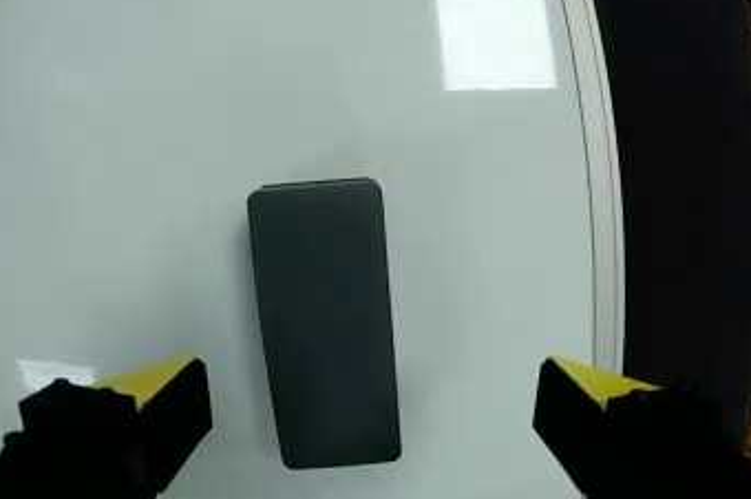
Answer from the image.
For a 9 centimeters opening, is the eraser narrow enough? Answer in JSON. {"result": true}
